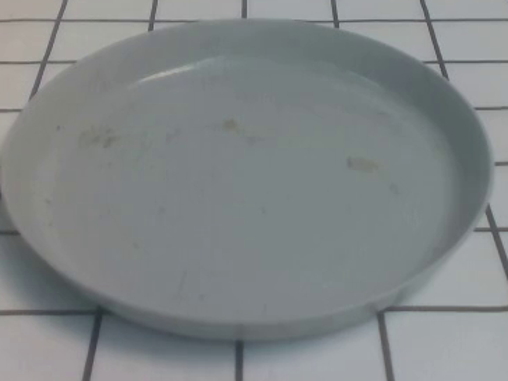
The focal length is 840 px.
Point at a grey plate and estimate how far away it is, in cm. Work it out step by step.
Pixel: (250, 183)
Endpoints: (0, 180), (491, 180)
Apparent size = 491 − 0 = 491 px
Actual size ≈ 19.0 cm
Depth = focal length × actual size ÷ apparent size = 840 × 19.0 ÷ 491 = 32.5 cm
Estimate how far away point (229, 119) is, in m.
0.39
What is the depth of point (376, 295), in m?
0.28
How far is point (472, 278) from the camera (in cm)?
31.5
